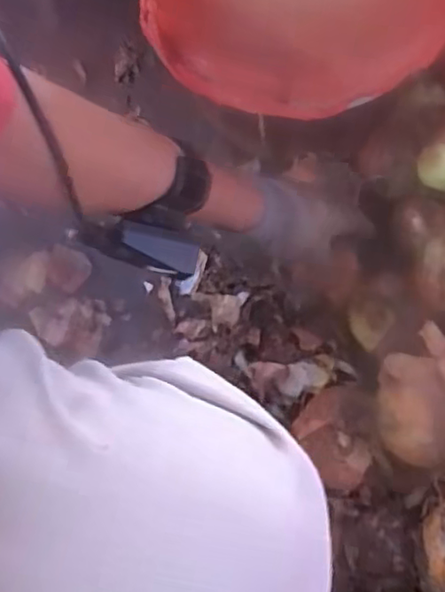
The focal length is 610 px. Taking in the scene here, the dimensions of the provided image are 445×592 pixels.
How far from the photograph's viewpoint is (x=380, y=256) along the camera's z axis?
59.6 centimetres

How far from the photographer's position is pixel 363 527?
0.596 metres

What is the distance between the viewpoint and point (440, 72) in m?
0.663

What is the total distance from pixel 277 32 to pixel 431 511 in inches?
16.10

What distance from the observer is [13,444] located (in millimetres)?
231

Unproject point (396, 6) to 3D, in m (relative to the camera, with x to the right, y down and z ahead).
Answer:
(0.131, -0.218, 0.414)

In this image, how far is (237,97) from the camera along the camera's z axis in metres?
0.544

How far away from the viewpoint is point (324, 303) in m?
0.641

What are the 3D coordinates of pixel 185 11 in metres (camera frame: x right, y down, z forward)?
(-0.032, -0.246, 0.487)

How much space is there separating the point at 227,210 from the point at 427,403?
0.237 meters

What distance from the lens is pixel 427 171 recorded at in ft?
1.963

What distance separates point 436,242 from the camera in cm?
57.5

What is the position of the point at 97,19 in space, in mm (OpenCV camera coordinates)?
(-201, -445, 917)

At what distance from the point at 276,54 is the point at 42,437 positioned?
1.189ft

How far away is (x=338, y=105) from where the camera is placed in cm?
51.5
